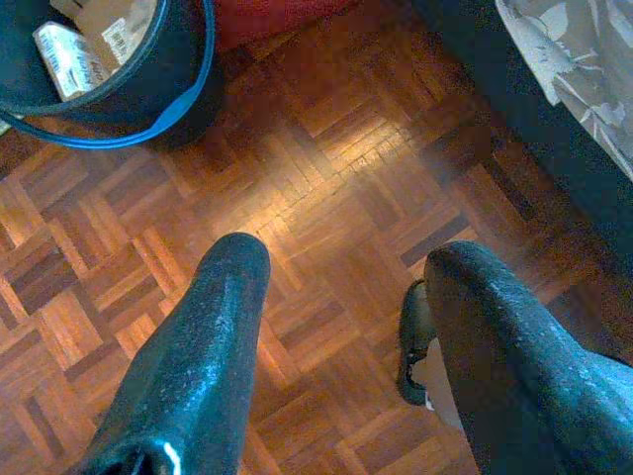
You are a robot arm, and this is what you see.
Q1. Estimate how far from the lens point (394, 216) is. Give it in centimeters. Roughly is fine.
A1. 66 centimeters

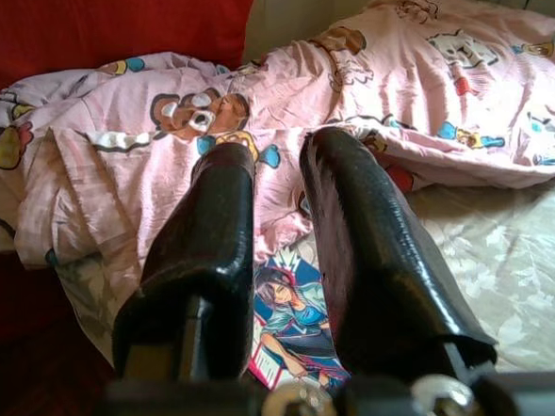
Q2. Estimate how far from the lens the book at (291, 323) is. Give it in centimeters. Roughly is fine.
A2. 44 centimeters

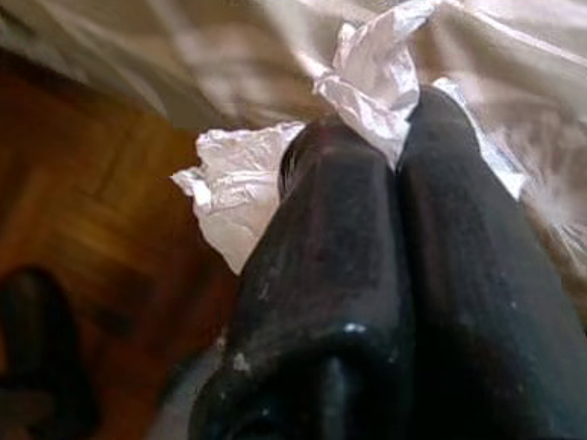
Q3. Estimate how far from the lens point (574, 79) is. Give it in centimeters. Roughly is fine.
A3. 24 centimeters

